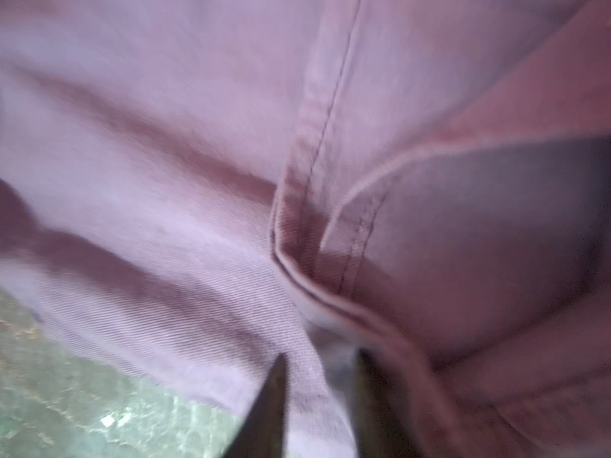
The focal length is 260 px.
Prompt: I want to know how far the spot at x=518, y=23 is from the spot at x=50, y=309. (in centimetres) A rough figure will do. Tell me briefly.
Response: Approximately 26 centimeters.

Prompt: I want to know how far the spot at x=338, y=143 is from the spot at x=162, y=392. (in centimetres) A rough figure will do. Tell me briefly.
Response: Approximately 17 centimeters.

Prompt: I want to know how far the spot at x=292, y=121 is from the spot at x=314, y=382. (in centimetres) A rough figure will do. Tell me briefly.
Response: Approximately 11 centimeters.

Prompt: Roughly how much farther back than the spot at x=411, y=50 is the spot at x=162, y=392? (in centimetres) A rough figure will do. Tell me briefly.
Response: 7 centimeters, approximately.

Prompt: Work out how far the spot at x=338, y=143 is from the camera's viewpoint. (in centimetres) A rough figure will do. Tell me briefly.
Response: About 10 centimeters.

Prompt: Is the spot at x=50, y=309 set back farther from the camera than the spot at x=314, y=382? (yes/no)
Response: yes

